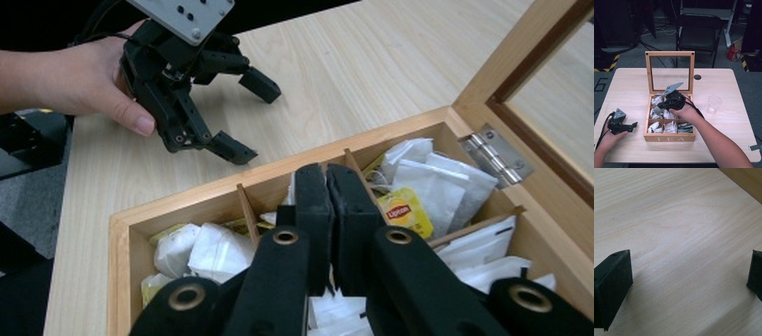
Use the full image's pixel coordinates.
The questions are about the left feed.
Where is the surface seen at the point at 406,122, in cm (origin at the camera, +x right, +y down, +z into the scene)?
(7.3, -3.0, 20.0)

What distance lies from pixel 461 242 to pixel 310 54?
0.931 ft

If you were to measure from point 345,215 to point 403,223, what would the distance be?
114mm

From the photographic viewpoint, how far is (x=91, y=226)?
26.2cm

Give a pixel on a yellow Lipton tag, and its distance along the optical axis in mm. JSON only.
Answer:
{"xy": [406, 210], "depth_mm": 178}

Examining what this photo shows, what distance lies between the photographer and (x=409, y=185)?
181 mm

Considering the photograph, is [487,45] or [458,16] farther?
[458,16]

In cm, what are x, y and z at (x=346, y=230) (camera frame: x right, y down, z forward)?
(1.3, 1.6, 7.7)

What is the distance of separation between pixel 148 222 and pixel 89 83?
0.446 ft

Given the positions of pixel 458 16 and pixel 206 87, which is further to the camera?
pixel 458 16

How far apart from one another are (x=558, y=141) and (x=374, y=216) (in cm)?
28.9

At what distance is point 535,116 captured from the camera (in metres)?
0.285

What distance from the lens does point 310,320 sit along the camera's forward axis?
151 millimetres

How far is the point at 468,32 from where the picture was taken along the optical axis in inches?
14.32

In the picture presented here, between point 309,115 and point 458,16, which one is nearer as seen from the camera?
point 309,115

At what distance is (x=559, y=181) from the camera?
15.4cm

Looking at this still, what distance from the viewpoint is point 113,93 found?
0.239 meters

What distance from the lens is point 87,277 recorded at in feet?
0.776
